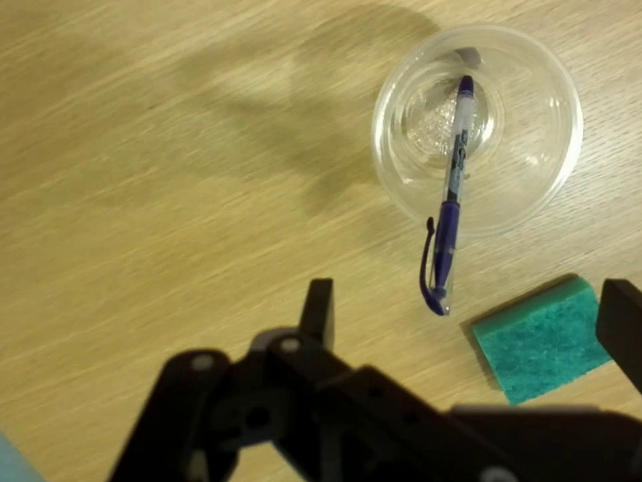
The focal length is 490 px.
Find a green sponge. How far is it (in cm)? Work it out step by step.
Location: (542, 349)
Edge pixels: (526, 297), (568, 382)
Span in pixels = sqrt((568 - 526)^2 + (382 - 297)^2) = 95 px
Actual span ≈ 6.7 cm
Distance = focal length * actual span / span in pixels = 490 * 6.7 / 95 = 34.6 cm
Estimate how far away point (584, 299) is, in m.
0.319
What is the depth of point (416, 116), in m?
0.282
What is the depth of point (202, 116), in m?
0.277
